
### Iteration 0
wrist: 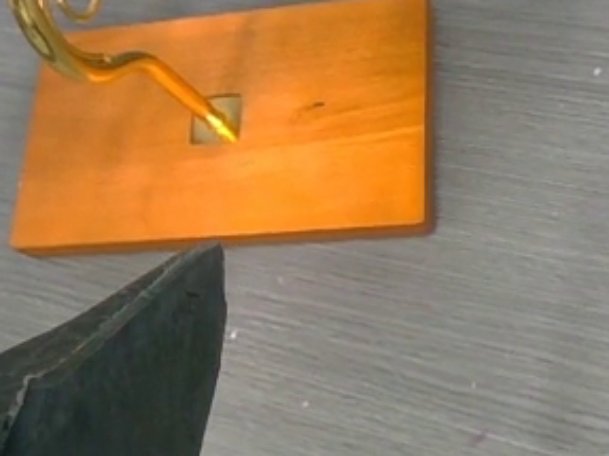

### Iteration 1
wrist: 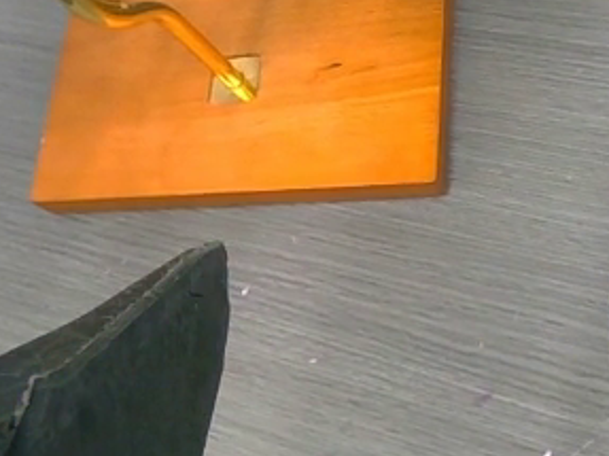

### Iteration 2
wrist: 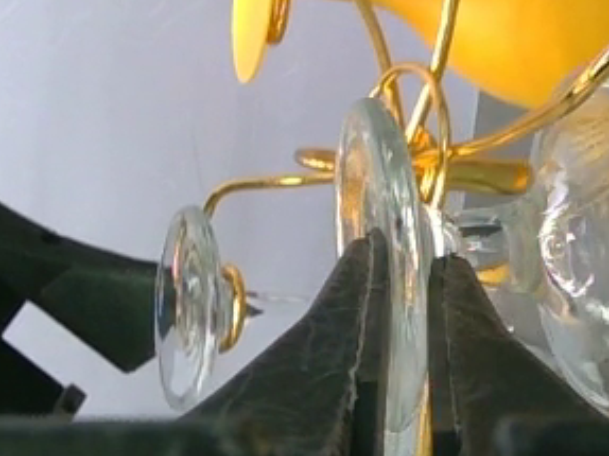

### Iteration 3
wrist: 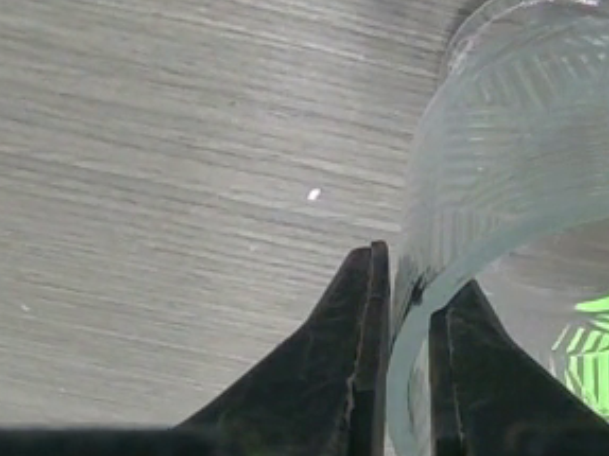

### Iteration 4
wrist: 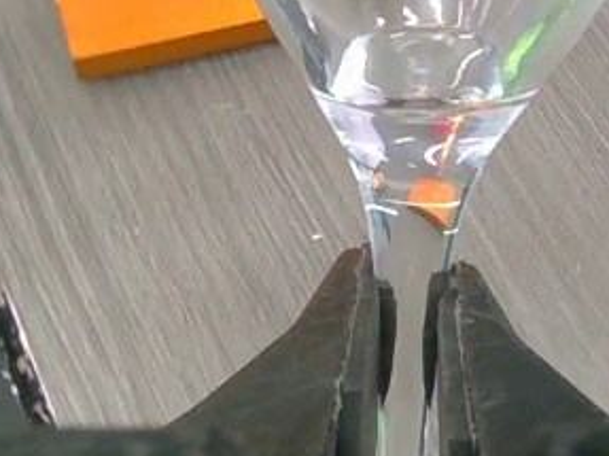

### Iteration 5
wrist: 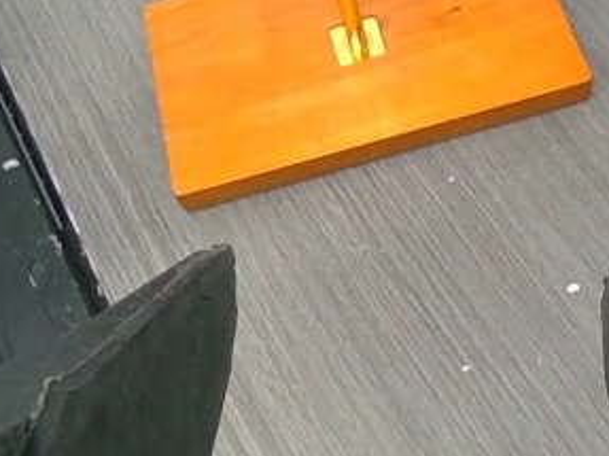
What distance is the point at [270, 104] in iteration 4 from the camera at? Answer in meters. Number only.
0.441
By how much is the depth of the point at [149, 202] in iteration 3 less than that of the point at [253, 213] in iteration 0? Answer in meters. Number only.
0.185
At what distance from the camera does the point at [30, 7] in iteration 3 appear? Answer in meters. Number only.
0.227
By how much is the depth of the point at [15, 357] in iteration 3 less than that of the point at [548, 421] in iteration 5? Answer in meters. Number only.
0.112
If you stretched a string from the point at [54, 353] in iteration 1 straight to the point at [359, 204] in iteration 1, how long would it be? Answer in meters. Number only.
0.335
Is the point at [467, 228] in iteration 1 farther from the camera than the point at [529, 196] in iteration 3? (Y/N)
Y
